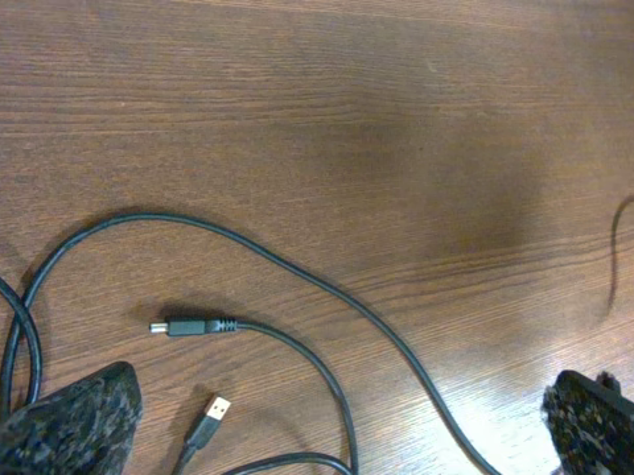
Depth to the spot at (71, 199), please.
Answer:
Depth: 28.0 centimeters.
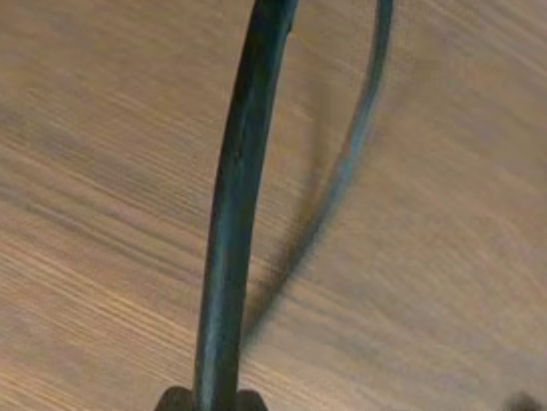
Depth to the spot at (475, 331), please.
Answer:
Depth: 29.5 centimeters.
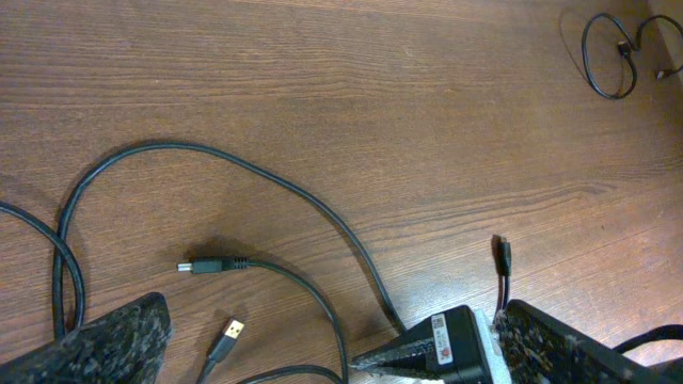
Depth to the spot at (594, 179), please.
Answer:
Depth: 51.6 centimeters.
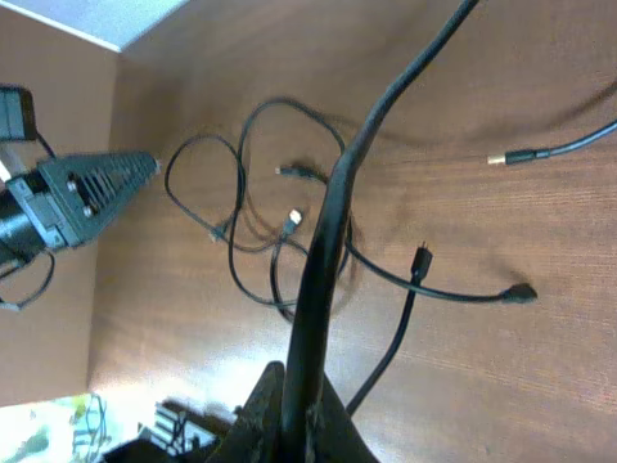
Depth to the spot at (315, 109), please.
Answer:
Depth: 53.4 centimeters.
